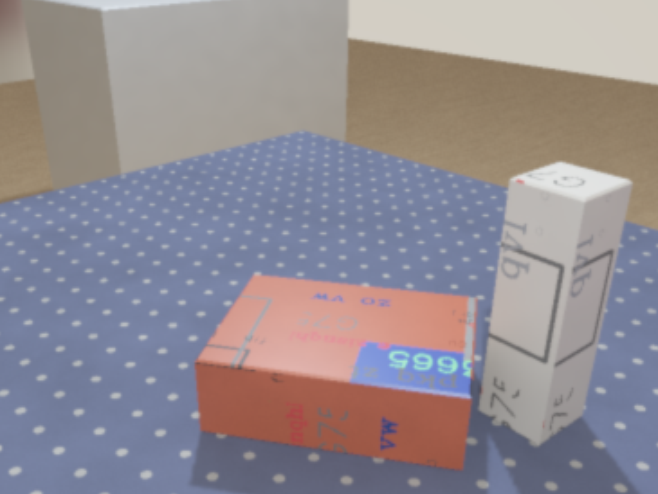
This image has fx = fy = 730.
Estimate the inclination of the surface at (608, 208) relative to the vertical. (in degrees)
0
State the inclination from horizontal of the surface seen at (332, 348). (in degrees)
0
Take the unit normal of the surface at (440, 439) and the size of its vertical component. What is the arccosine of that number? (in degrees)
90
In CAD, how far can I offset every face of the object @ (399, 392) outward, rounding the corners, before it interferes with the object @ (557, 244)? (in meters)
0.004
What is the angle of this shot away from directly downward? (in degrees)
66
